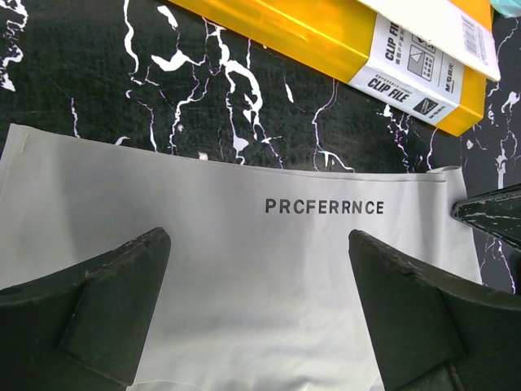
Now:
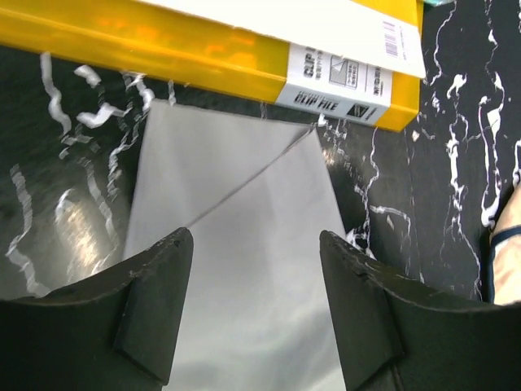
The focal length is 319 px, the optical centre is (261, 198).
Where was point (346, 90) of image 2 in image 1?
[421, 81]
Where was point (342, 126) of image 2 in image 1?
[404, 122]
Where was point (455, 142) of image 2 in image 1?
[504, 158]
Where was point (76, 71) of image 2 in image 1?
[159, 8]
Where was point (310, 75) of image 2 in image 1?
[390, 59]
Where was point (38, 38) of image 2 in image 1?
out of view
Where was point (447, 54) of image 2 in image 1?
[505, 70]
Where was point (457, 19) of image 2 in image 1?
[516, 39]
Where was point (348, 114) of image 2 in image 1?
[415, 109]
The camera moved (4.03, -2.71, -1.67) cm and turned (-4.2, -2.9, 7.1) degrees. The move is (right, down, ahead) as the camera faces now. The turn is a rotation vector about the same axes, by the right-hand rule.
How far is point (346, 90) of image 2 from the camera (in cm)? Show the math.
Same point in image 1: (421, 81)
Lens distortion: small
Corrected for the turn = (421, 81) rotated by (4.2, 2.9, -7.1) degrees = (429, 29)
Disparity in x = 429 - 346 = 83 px
Pixels from centre = 429 - 261 = 168 px
Depth = (focal length × move right - pixels from centre × move ahead) / disparity = (319 × 4.03 - 168 × (-1.67)) / 83 = (1285.57 - (-280.56)) / 83 = 1566.13 / 83 = 18.9 cm
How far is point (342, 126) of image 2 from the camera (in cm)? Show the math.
Same point in image 1: (404, 122)
Lens distortion: small
Corrected for the turn = (404, 122) rotated by (4.2, 2.9, -7.1) degrees = (415, 76)
Disparity in x = 415 - 342 = 73 px
Pixels from centre = 415 - 261 = 154 px
Depth = (focal length × move right - pixels from centre × move ahead) / disparity = (319 × 4.03 - 154 × (-1.67)) / 73 = (1285.57 - (-257.18)) / 73 = 1542.75 / 73 = 21.1 cm
